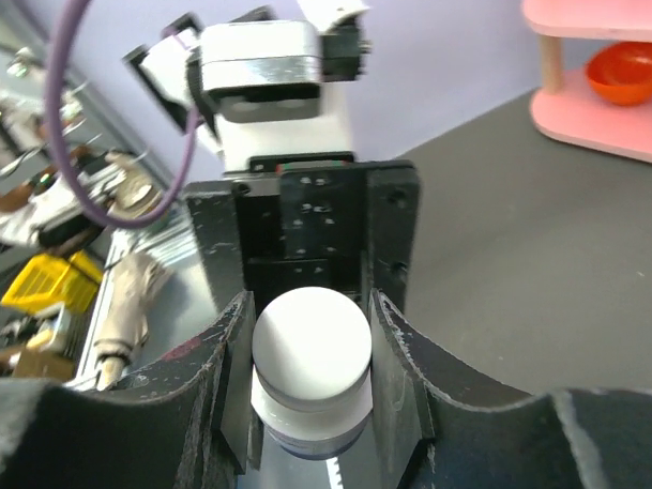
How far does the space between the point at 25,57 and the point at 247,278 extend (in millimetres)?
625

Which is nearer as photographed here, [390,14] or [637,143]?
[637,143]

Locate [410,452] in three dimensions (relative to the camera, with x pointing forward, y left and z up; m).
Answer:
(0.071, -0.014, -0.035)

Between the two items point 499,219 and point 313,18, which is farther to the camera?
point 499,219

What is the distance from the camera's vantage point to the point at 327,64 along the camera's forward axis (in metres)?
0.151

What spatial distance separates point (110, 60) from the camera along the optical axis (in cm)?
64.1

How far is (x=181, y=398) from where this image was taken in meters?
0.063

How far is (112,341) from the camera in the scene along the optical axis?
2.288ft

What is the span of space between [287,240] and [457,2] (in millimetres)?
651

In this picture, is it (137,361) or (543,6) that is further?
(137,361)

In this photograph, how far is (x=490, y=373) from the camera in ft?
1.565

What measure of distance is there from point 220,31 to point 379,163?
3.18 inches

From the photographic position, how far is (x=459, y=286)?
565 mm

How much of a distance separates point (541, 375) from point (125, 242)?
0.919m

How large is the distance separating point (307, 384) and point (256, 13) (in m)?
0.193

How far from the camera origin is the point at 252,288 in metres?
0.214

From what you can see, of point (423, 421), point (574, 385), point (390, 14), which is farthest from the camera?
point (390, 14)

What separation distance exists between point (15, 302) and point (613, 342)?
2.706 meters

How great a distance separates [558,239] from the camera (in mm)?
545

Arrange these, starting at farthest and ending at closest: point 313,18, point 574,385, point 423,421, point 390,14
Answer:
point 390,14 > point 574,385 > point 313,18 > point 423,421

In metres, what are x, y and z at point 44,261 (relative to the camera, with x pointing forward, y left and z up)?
(2.467, 1.669, -0.102)

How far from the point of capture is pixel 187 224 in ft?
3.098

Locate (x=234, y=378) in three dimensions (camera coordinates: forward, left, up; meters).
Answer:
(0.085, 0.018, -0.027)
